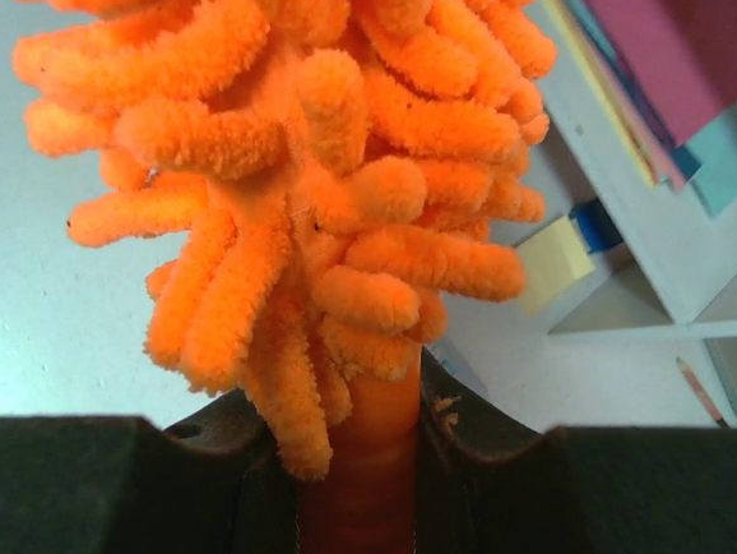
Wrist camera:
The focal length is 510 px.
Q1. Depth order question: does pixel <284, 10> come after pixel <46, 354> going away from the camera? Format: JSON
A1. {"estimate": false}

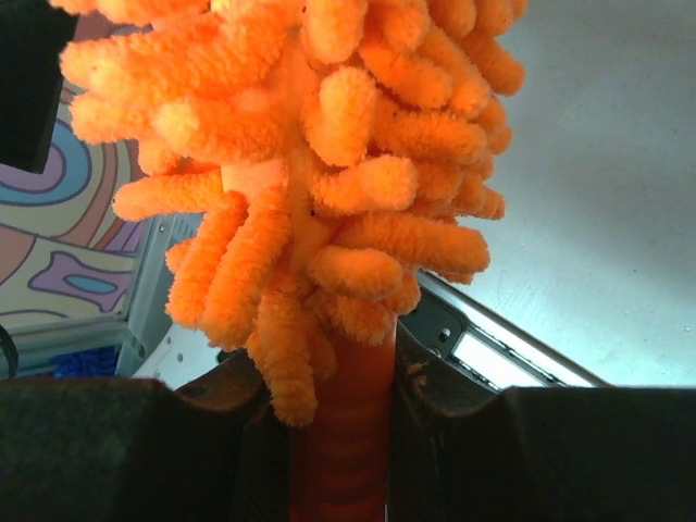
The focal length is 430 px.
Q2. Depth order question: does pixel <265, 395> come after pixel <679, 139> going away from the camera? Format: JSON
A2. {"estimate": false}

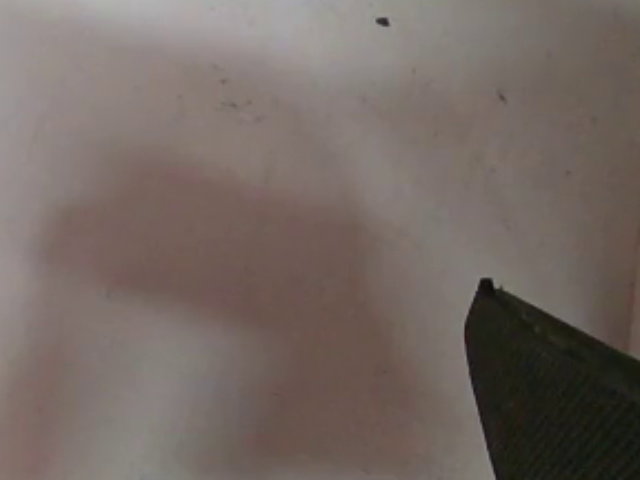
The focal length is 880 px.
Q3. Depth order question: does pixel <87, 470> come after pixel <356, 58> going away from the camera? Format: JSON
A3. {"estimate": false}

